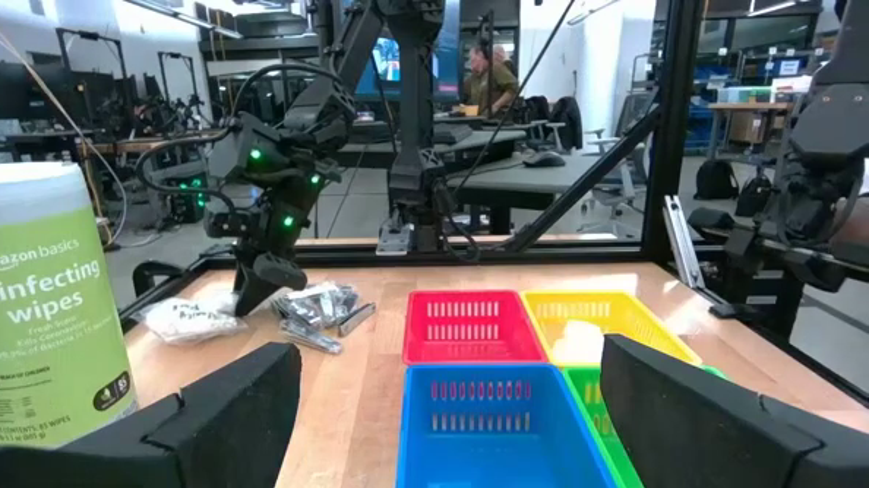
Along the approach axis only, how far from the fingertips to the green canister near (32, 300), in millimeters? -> 199 mm
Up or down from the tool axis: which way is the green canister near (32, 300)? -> Down
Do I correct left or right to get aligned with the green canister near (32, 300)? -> Left
